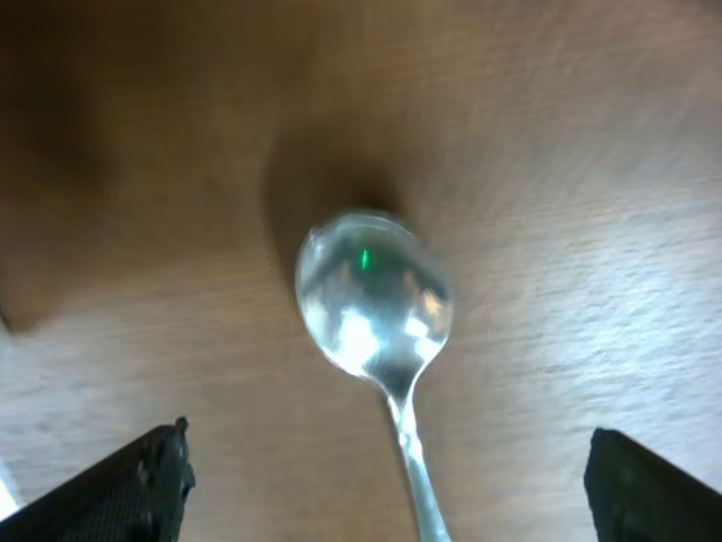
- horizontal and vertical TCP correction for the metal spoon located at (372, 284): 0.3 centimetres left, 1.3 centimetres up
- TCP to the metal spoon located at (372, 284) along tool axis: 4.6 centimetres
